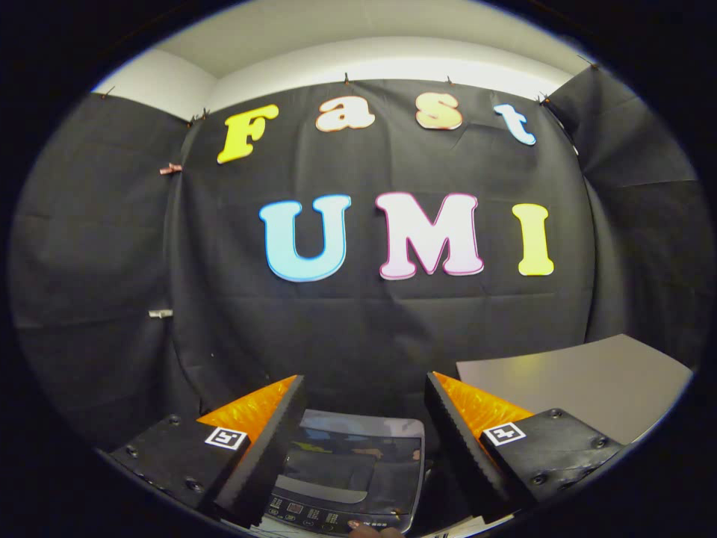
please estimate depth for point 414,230 approx. 0.759 metres
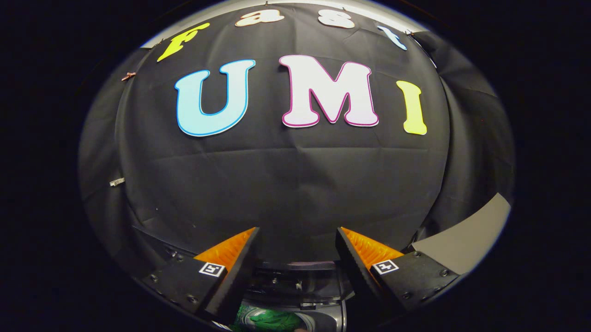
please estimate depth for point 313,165 approx. 0.475 metres
